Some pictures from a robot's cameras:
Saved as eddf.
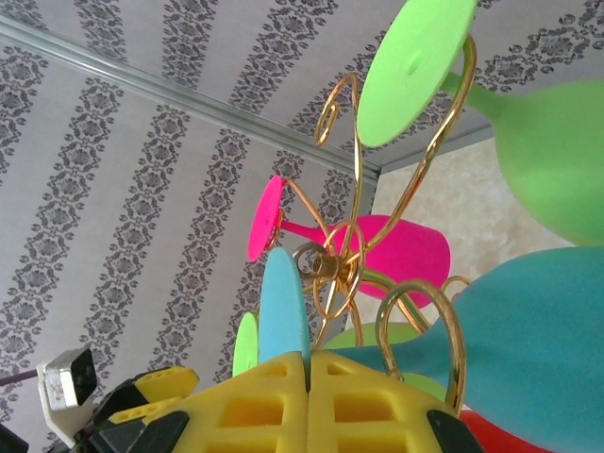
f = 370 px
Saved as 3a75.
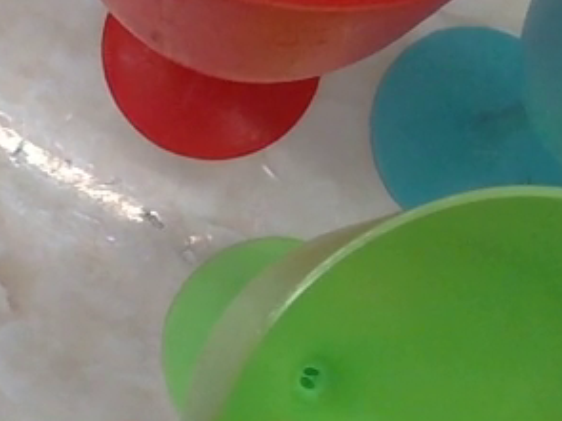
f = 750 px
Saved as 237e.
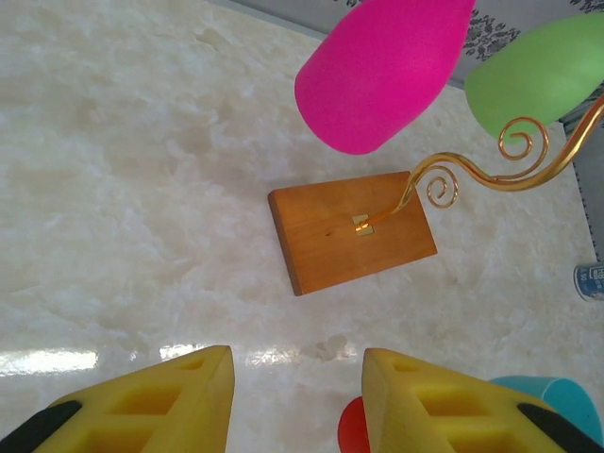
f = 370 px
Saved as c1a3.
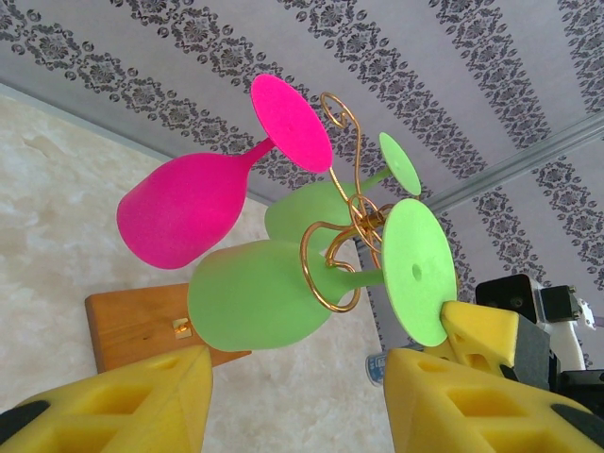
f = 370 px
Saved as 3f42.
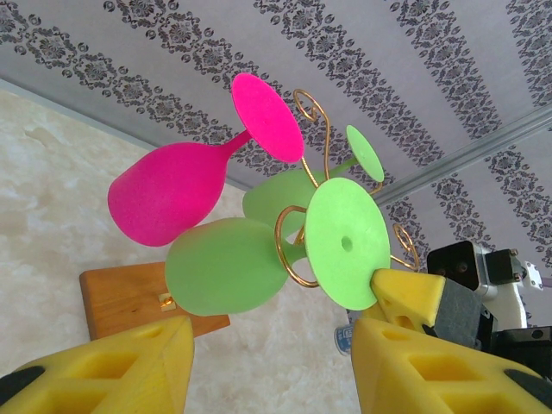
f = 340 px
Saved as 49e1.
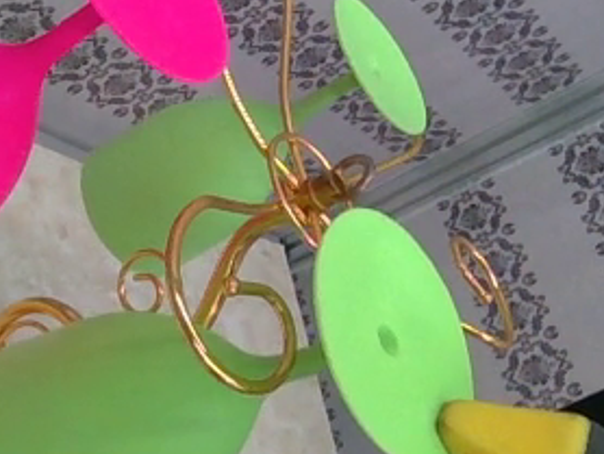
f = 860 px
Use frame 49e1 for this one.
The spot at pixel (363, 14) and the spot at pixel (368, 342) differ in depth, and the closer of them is the spot at pixel (368, 342).
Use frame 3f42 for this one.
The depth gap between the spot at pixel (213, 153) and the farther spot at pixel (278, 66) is 28.0 cm.
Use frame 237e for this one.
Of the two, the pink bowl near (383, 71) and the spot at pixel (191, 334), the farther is the spot at pixel (191, 334).
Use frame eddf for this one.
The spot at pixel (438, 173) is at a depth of 66.8 cm.
